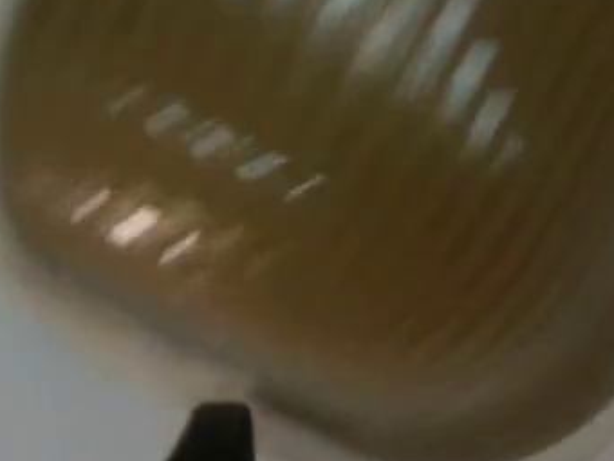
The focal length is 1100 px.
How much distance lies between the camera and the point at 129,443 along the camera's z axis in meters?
0.46

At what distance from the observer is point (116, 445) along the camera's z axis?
1.522 feet

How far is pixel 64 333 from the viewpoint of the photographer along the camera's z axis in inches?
19.28

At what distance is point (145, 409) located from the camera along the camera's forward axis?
463mm

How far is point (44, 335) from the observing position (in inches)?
19.44

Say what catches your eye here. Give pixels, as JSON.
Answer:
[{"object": "lid", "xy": [418, 78]}]
